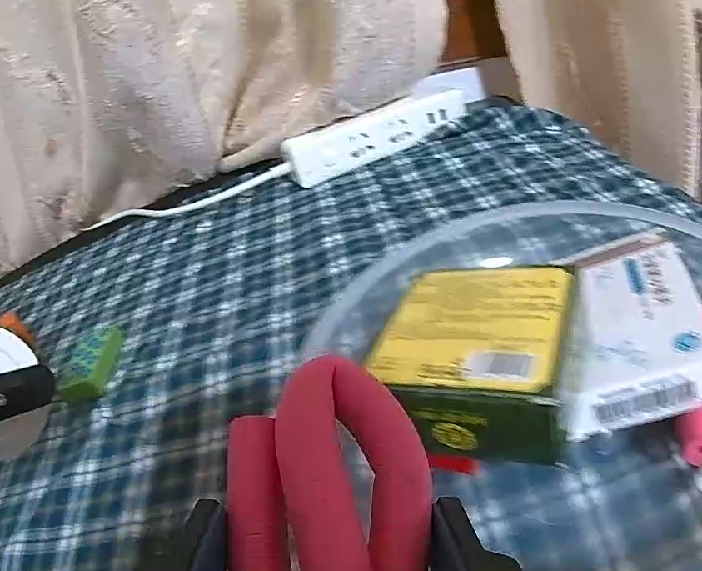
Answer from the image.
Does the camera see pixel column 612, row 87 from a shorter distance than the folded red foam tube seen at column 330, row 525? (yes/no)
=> No
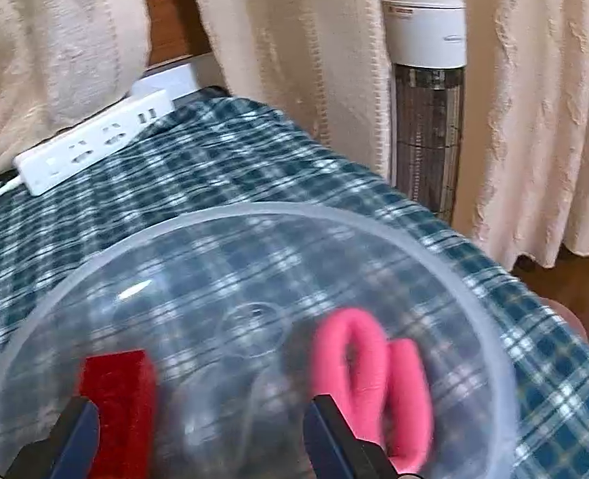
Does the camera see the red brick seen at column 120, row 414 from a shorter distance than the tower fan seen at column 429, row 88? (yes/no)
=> Yes
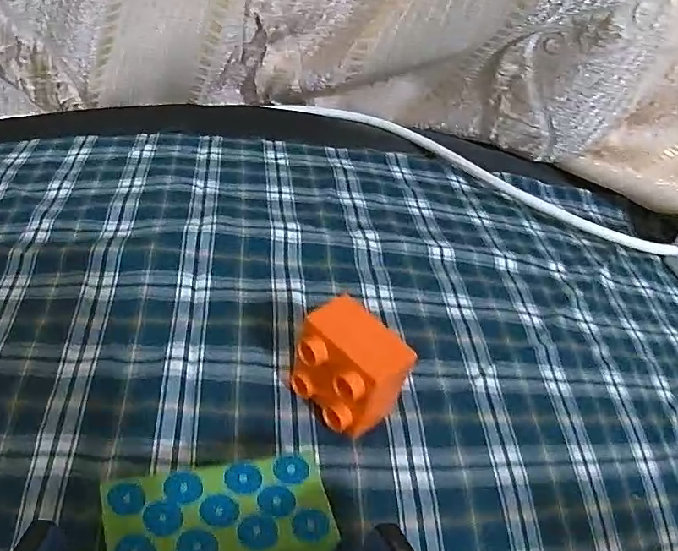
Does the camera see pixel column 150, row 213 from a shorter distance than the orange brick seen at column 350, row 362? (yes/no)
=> No
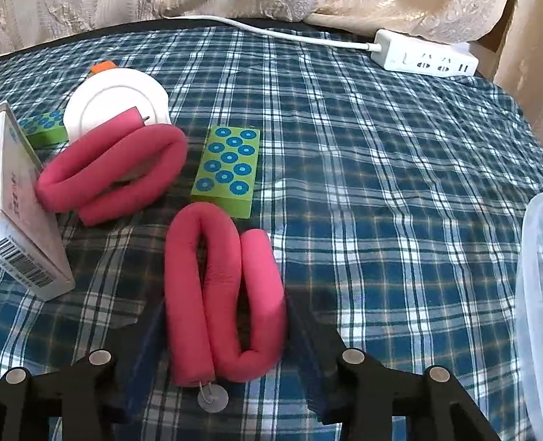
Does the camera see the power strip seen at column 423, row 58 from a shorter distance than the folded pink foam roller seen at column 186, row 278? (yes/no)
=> No
